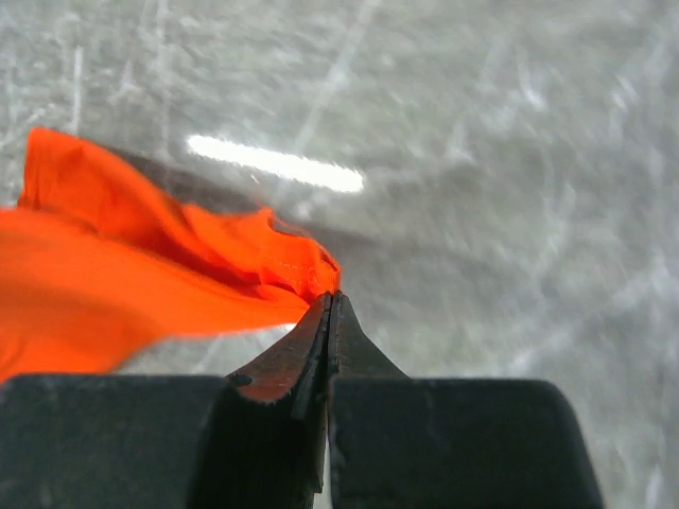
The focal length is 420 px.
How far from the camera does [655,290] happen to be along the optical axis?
1.005ft

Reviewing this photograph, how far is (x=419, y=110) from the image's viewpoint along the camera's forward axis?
0.337m

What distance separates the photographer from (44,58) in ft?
1.397

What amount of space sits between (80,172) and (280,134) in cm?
21.2

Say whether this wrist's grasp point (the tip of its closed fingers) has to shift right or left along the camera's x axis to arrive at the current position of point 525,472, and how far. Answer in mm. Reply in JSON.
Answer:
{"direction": "right", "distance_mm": 18}

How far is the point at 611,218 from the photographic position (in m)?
0.309

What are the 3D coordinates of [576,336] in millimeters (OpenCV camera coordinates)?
(178, 66, 323)

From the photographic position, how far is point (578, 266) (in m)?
0.318

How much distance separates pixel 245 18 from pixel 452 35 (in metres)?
0.182

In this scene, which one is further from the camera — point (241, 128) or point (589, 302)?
point (241, 128)

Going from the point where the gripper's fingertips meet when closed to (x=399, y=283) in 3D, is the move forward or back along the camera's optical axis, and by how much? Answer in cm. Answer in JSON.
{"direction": "forward", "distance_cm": 20.5}

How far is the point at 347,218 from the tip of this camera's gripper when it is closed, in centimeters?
21.6

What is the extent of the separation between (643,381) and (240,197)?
363mm

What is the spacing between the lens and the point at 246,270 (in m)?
0.359

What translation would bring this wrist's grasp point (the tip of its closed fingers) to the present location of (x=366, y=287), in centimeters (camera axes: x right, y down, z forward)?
(2.1, 1.2, 21.2)

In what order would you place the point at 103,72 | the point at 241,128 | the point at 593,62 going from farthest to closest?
the point at 103,72, the point at 241,128, the point at 593,62

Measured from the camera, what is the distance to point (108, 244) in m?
0.391

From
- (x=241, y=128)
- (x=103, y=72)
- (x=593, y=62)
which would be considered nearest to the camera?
(x=593, y=62)

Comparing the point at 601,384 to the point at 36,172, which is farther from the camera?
the point at 36,172

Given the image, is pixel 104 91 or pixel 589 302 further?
pixel 104 91

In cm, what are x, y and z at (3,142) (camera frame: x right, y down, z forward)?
(-37.5, -12.0, 44.9)

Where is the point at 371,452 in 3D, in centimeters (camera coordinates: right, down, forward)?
(0.2, 1.5, 3.0)

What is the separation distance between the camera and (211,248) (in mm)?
369

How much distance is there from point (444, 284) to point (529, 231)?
7.9cm

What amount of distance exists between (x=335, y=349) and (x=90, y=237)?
391 mm

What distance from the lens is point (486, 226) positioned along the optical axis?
332 mm
